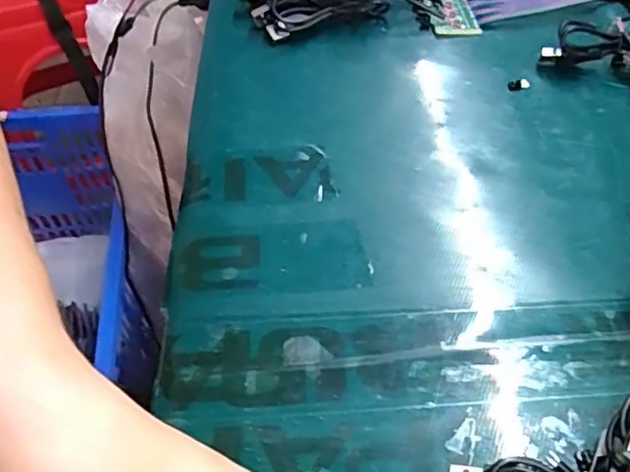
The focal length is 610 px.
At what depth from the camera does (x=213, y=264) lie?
0.935 feet

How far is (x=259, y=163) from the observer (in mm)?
329

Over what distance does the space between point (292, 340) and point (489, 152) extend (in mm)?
158

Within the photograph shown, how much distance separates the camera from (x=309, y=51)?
1.306 ft

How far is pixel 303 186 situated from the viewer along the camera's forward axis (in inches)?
12.52

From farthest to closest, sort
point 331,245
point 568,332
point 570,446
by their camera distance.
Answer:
point 331,245, point 568,332, point 570,446

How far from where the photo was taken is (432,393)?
23.9cm

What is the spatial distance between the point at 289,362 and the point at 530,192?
155 mm

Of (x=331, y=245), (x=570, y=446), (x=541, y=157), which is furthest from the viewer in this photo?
(x=541, y=157)

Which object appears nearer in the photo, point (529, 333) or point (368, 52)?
point (529, 333)

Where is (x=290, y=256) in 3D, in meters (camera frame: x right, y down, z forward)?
(-0.011, 0.010, 0.288)

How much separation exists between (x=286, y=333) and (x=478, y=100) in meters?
0.193

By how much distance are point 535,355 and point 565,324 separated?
2.2 centimetres

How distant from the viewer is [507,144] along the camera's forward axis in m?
0.334

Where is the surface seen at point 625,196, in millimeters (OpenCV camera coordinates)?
(162, -21, 299)

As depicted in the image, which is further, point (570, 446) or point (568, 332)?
point (568, 332)

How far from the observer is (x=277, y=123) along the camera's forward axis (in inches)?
13.80

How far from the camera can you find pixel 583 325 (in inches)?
9.92

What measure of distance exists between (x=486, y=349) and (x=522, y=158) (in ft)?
0.417

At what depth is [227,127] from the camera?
0.350 m

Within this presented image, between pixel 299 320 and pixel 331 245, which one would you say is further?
pixel 331 245

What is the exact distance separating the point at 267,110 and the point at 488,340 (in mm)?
189

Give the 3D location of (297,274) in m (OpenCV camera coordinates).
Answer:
(-0.007, 0.018, 0.280)
